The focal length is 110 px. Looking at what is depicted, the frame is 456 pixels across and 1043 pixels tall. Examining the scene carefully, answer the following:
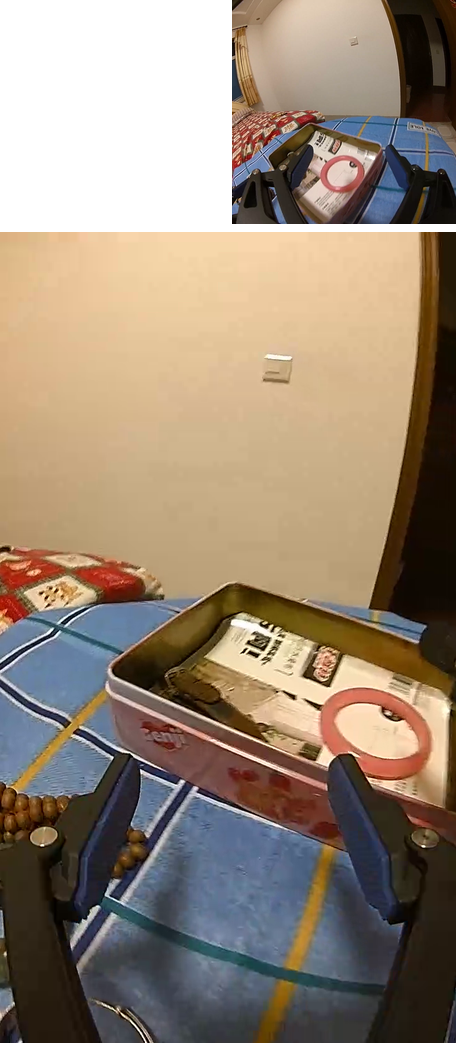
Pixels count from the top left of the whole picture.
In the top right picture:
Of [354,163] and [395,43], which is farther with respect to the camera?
[395,43]

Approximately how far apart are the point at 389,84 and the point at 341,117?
32.01 inches

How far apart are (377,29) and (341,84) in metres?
0.803

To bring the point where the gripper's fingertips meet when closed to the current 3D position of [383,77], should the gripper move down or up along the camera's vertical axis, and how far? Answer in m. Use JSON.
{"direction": "up", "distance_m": 0.418}

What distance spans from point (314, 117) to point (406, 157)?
45.8 centimetres

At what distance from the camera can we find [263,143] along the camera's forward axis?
32.1 centimetres

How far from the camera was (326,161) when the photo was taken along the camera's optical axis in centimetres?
19.8

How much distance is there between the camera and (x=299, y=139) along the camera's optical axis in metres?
0.245

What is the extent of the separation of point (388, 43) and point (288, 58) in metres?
1.465

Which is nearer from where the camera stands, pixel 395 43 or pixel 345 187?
pixel 345 187

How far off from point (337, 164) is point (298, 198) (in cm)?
10.3

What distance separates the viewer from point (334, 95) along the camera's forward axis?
1402 mm

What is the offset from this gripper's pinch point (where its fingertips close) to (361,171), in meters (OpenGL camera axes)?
(0.024, -0.056, -0.030)

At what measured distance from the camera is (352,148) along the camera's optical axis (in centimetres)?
20.5

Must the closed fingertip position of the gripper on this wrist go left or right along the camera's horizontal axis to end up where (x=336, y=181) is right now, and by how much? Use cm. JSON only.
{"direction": "left", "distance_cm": 2.0}

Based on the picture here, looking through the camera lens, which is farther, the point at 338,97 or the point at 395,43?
the point at 338,97

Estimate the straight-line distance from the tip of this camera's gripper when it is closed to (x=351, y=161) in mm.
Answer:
76

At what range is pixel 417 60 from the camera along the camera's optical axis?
1796 mm

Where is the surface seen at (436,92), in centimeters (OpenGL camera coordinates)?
(233.9, 54.9, -188.0)

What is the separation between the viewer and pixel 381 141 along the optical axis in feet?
0.681

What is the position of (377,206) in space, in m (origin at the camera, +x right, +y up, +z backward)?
(0.045, -0.130, -0.097)

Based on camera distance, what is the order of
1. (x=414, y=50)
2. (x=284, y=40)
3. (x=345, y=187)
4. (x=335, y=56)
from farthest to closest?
1. (x=414, y=50)
2. (x=284, y=40)
3. (x=335, y=56)
4. (x=345, y=187)

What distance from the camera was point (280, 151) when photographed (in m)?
0.203

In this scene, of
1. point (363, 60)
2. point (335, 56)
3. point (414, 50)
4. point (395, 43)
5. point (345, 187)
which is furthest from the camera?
point (414, 50)

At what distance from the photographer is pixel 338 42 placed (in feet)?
3.395

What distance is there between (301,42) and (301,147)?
1.523m

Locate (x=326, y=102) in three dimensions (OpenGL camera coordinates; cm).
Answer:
(-25.3, 14.1, -151.2)
